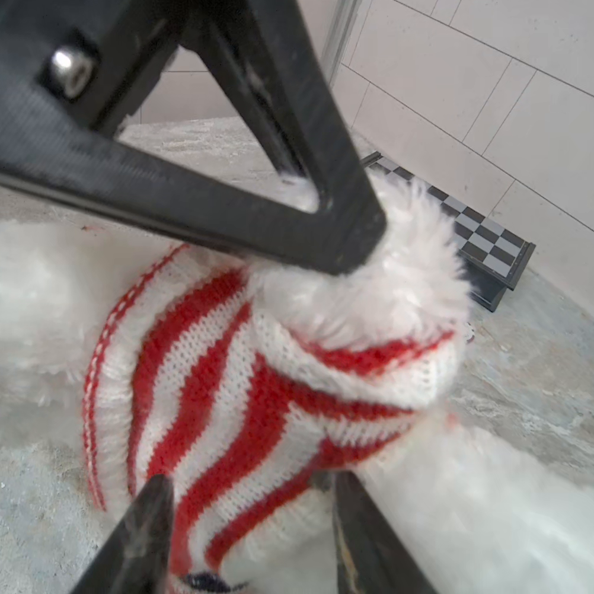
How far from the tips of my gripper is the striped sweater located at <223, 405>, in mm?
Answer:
20 mm
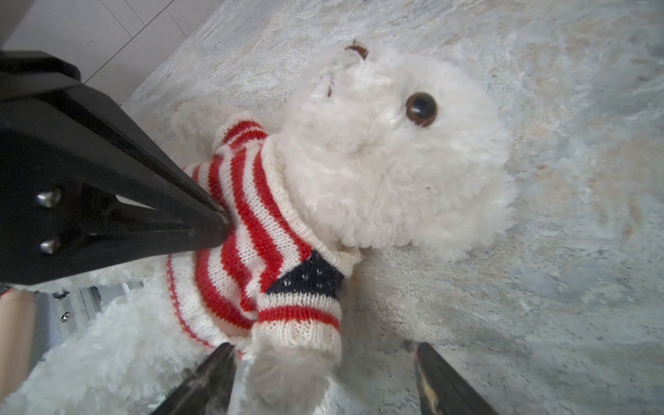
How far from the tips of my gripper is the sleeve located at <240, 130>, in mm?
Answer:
142 mm
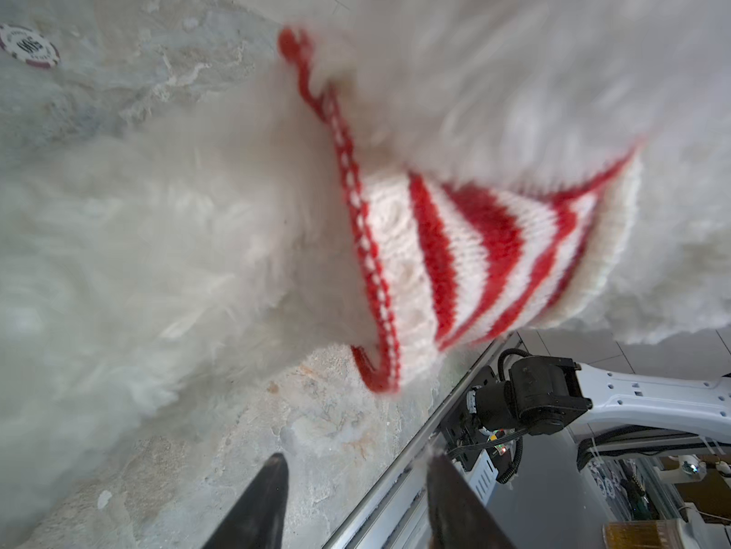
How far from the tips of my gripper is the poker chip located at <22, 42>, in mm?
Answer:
445 mm
